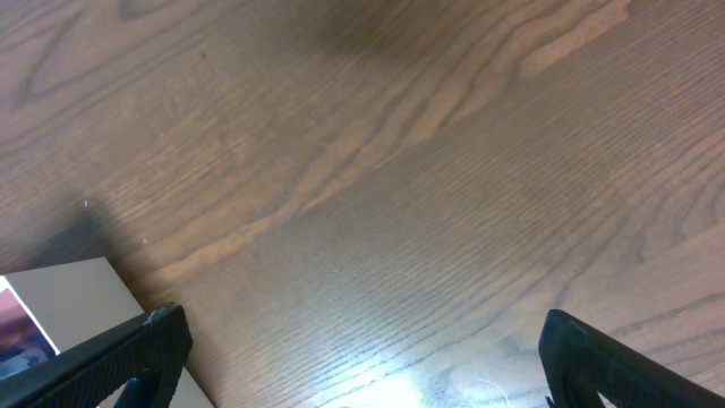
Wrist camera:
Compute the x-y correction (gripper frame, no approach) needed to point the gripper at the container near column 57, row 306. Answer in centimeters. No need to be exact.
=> left 23 centimeters, down 12 centimeters
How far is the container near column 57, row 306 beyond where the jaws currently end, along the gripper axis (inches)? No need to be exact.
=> around 6 inches
